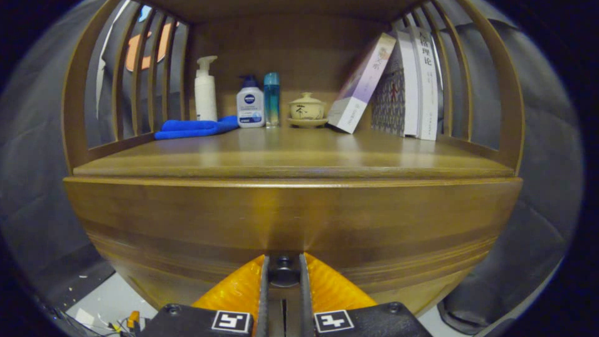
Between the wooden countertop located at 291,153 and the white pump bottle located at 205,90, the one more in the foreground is the wooden countertop.
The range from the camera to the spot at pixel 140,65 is 8.7 inches.
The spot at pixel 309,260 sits 5.1 inches from the camera.
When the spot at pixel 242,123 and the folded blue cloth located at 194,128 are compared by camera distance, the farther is the spot at pixel 242,123.
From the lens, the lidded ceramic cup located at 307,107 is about 15.0 inches away.
